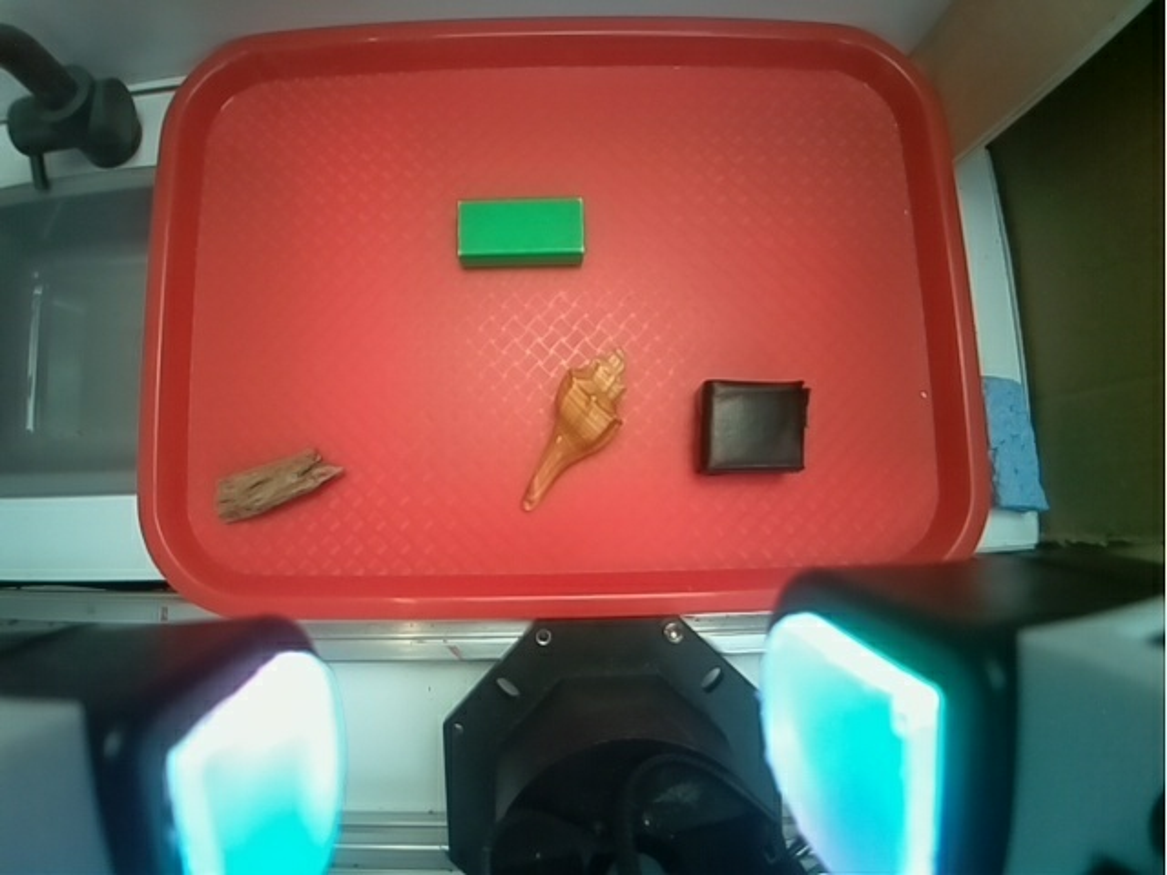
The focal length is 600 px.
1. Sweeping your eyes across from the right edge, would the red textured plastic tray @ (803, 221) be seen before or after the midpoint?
Before.
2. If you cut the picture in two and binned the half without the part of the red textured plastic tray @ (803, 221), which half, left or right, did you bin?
Left.
